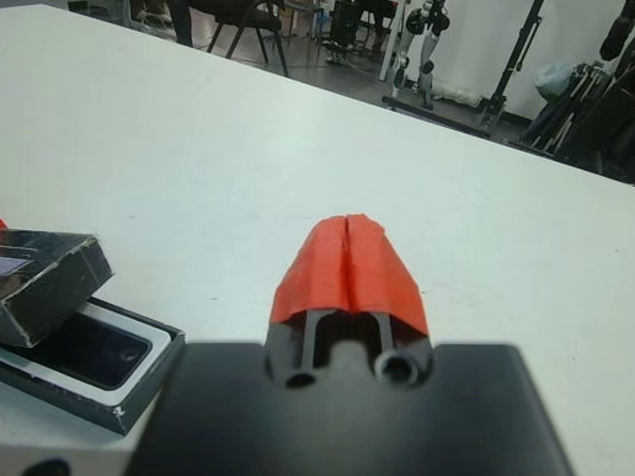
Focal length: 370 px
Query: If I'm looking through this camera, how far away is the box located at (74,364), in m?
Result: ~0.174 m
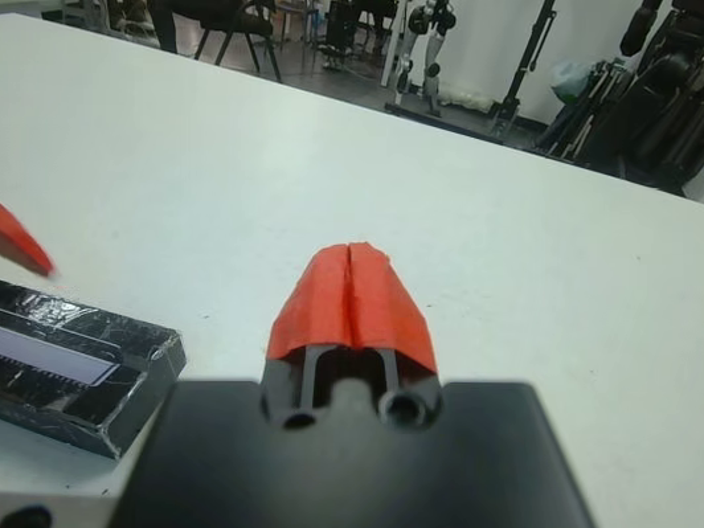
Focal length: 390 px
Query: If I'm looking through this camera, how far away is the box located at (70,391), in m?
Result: ~0.163 m
